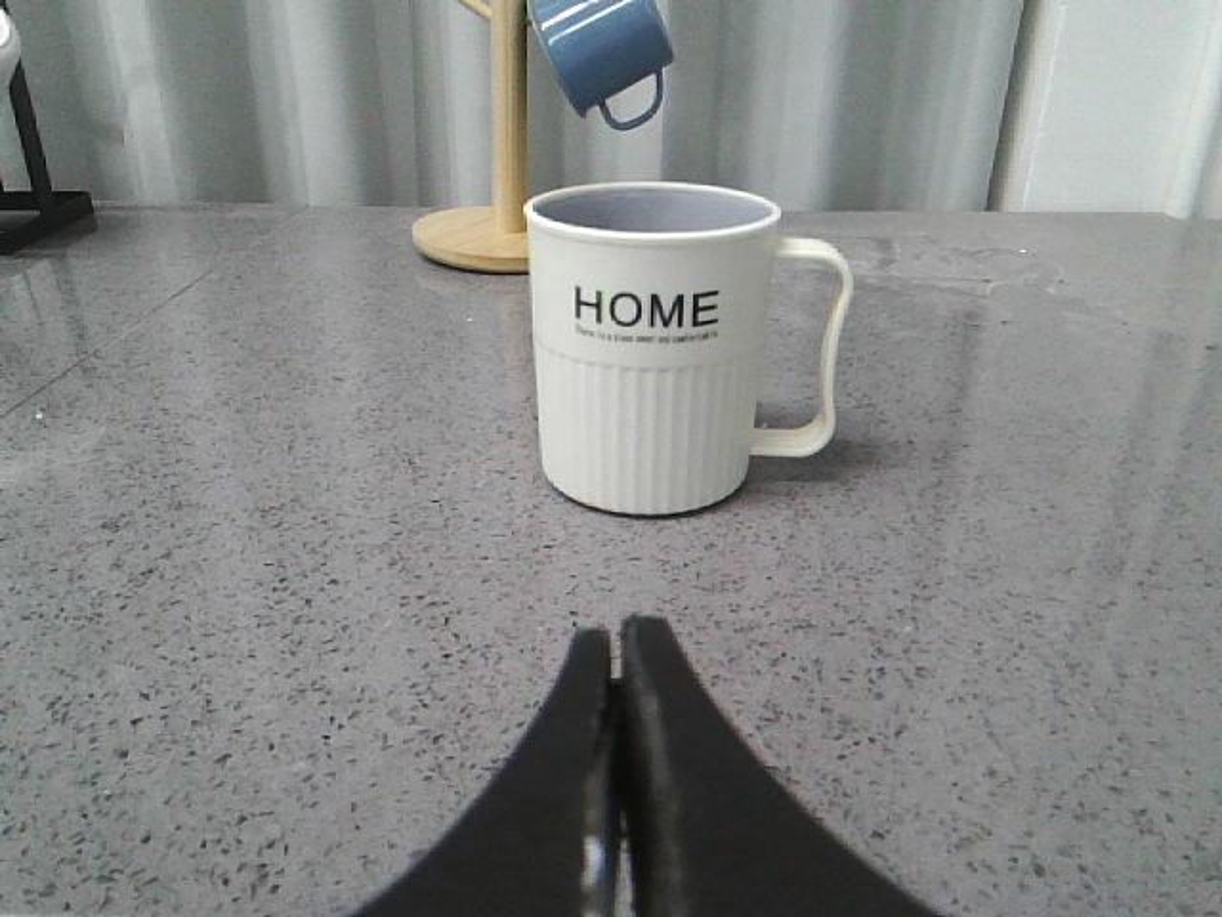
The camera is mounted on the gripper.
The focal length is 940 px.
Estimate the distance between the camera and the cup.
0.289 m.

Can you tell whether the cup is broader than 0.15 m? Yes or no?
No.

